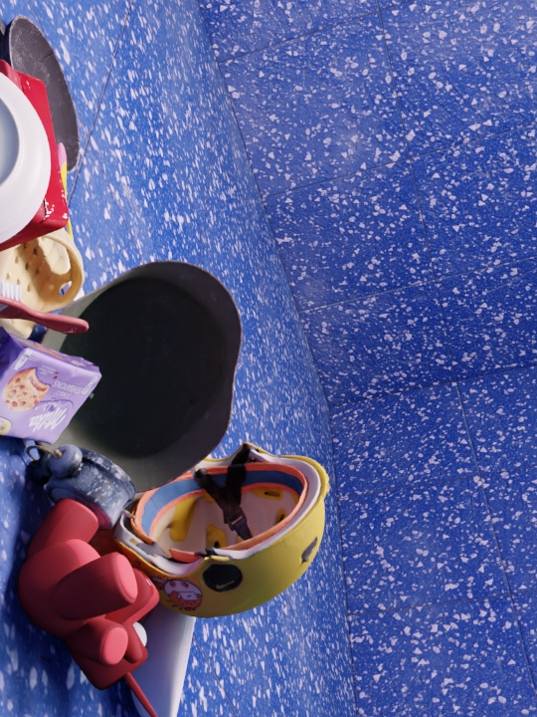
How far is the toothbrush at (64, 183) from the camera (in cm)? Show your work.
Edge pixels: (61, 143), (70, 236)
Actual size across the line of sight ≈ 11.8 cm
Size in pixels = √((70 - 61)² + (236 - 143)²) = 93 px
Focal length ≈ 910 px
Distance from the camera = focal length · actual size / size in pixels = 910 · 11.8 / 93 = 115.5 cm
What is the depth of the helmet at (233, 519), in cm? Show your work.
Edge pixels: (137, 568), (324, 469)
Actual size across the line of sight ≈ 23.5 cm
Size in pixels = √((324 - 137)² + (568 - 469)²) = 212 px
Distance from the camera = focal length · actual size / size in pixels = 910 · 23.5 / 212 = 100.9 cm
